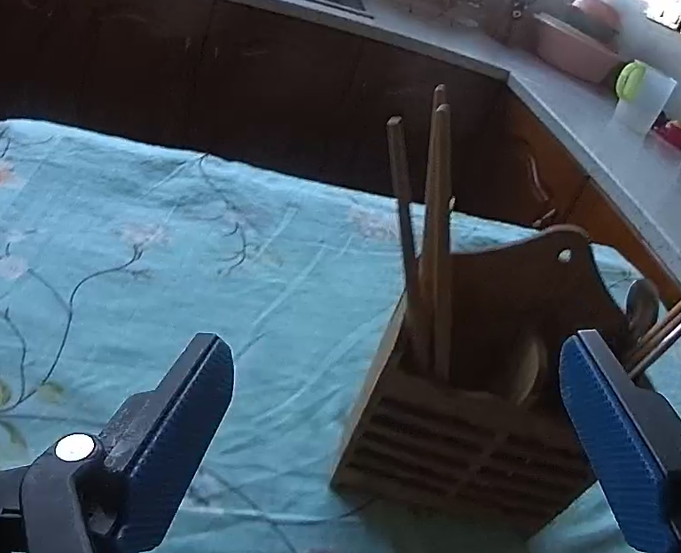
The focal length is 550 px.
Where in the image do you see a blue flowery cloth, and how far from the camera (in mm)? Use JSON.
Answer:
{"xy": [82, 285], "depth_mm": 377}

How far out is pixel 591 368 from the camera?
0.099 metres

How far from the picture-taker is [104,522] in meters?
0.070

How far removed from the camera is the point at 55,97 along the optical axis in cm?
116.3

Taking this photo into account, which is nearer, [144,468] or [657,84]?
[144,468]

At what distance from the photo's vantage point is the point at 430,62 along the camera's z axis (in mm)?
1178

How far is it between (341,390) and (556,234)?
0.191 meters

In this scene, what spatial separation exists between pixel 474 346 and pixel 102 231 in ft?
1.023

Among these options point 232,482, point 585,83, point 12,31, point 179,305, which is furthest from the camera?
point 585,83

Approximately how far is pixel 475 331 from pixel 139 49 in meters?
1.118

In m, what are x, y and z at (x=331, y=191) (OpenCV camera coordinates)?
(-0.011, -0.091, 0.589)

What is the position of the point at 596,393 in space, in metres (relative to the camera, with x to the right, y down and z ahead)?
(0.048, 0.024, 0.095)

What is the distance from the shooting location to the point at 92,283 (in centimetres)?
38.3

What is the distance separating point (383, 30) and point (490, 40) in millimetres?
519

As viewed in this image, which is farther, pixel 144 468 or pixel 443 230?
pixel 443 230

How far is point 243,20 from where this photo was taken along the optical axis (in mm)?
1096

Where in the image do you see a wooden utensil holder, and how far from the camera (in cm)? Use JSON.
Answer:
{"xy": [472, 438], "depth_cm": 27.0}

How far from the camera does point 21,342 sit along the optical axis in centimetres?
31.9

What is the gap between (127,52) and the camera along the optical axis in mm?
1116
